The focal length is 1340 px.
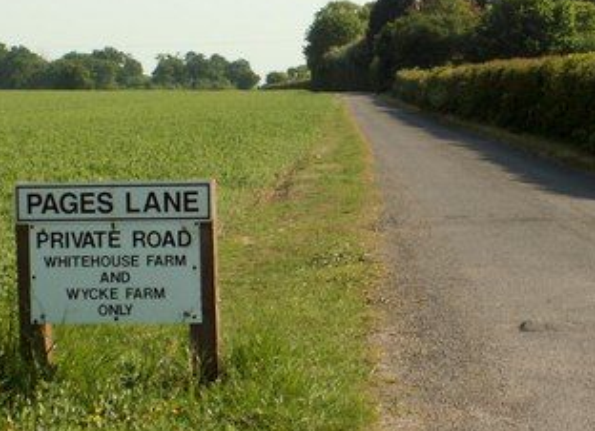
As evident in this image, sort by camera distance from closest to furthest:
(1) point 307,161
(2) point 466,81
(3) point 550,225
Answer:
(3) point 550,225 → (1) point 307,161 → (2) point 466,81

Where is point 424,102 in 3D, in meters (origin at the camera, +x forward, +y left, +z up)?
(78.95, -7.51, 6.73)

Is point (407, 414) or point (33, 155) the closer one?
point (407, 414)

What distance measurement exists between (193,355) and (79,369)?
0.64 metres

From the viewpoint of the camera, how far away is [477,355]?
908 centimetres

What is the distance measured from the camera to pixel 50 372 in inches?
298

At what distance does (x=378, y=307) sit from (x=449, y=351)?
1.97 meters

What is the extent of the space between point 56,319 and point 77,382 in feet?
1.31

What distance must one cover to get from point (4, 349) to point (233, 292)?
4.67 meters

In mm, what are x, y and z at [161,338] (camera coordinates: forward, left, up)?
(8891, 897, -813)

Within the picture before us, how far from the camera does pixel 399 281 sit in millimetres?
12691

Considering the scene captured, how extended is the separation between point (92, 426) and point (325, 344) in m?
2.75

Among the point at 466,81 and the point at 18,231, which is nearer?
the point at 18,231

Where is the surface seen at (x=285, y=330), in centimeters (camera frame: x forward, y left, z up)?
(970, 9, -84)

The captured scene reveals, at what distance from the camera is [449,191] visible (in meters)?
23.2

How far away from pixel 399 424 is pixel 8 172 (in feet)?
75.8

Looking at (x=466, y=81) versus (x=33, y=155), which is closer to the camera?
(x=33, y=155)

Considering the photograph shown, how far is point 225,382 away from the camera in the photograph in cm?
758

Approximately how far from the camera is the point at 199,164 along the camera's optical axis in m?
31.1

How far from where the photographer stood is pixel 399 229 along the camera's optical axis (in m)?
17.3

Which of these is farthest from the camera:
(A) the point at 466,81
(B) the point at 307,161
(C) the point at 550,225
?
(A) the point at 466,81

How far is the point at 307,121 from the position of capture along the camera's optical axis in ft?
203

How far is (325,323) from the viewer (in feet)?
33.6
